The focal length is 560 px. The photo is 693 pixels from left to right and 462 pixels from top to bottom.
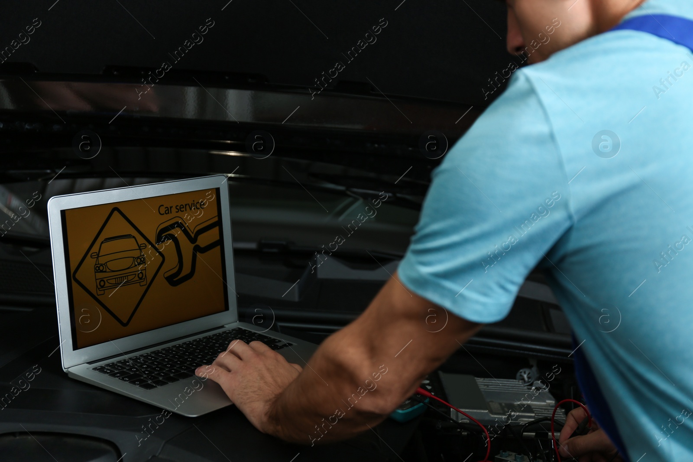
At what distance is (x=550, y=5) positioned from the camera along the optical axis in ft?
1.91

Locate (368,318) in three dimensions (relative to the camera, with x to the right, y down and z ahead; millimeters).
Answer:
(24, 94, 605)

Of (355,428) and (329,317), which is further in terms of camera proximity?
(329,317)

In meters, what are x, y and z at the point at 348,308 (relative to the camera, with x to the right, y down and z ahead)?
(0.01, 0.19, 1.39)

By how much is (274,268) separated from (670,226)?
3.75ft

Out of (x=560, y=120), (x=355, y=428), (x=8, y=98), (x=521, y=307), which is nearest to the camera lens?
(x=560, y=120)

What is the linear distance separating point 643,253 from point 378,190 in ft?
3.45

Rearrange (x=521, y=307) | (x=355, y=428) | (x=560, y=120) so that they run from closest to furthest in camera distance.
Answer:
1. (x=560, y=120)
2. (x=355, y=428)
3. (x=521, y=307)

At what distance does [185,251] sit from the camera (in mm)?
1171

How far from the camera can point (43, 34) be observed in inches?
55.9

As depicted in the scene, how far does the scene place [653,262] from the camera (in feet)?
1.69

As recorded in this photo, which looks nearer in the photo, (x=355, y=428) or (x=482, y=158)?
(x=482, y=158)

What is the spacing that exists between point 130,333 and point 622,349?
88 cm

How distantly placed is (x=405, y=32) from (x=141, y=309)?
0.90m

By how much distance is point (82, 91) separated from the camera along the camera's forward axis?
3.95ft

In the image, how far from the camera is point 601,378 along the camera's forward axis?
1.96 feet

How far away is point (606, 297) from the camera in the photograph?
536 mm

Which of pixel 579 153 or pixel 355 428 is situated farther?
pixel 355 428

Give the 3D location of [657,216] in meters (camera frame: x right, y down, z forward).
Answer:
(0.28, -0.01, 0.51)

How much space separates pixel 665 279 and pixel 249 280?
1.11m

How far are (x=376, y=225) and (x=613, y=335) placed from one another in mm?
1053

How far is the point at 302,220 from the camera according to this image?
5.18 ft

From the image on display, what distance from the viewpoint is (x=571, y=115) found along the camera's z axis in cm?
48
